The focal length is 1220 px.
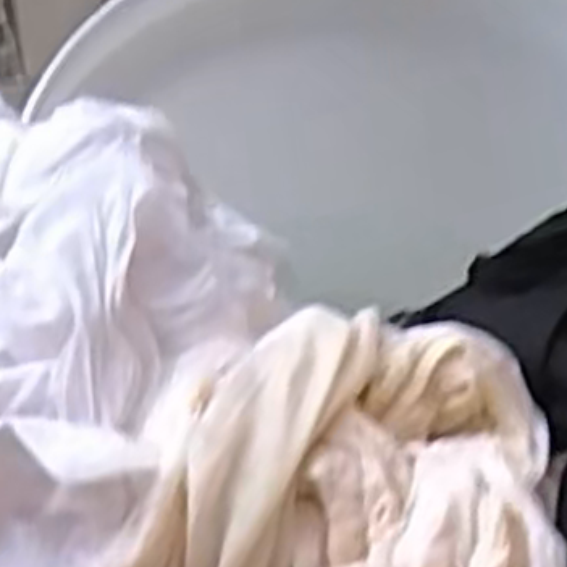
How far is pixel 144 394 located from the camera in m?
0.294

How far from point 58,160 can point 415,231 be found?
24.1 cm

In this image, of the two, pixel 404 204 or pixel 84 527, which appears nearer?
pixel 84 527

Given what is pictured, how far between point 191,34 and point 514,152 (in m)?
0.137

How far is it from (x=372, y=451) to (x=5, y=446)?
0.083 meters

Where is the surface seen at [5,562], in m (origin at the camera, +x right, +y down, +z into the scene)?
(-0.072, 0.072, 0.309)

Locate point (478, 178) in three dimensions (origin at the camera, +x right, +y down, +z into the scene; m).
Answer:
(0.080, -0.043, 0.506)

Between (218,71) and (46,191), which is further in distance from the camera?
(218,71)

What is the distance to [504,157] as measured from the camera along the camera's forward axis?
0.499 meters

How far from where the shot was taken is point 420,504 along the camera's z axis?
0.275m

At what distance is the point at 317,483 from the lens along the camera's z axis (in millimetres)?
273

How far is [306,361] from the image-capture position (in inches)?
10.99

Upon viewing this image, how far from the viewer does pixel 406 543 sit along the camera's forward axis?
27.4 centimetres

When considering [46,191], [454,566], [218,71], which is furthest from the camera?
[218,71]

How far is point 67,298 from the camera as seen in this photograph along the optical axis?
28.6cm

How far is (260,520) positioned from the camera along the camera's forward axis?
10.87 inches

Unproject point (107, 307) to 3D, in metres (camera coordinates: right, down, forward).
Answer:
(-0.042, 0.006, 0.290)

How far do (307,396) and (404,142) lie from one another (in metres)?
0.248

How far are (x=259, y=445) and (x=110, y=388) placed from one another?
1.64 inches

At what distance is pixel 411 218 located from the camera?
1.709 feet

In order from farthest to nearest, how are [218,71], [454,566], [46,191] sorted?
[218,71] → [46,191] → [454,566]

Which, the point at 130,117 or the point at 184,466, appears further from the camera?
the point at 130,117
